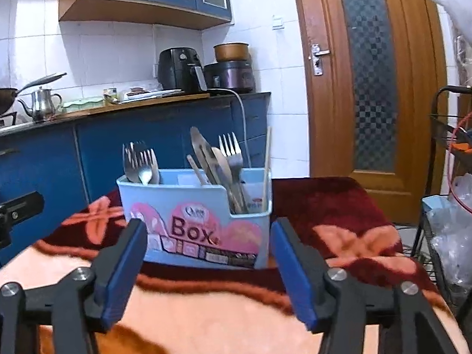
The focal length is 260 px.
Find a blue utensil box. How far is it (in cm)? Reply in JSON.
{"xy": [191, 225], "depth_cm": 29.8}
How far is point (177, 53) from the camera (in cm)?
132.0
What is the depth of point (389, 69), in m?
1.090
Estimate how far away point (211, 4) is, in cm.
147.6
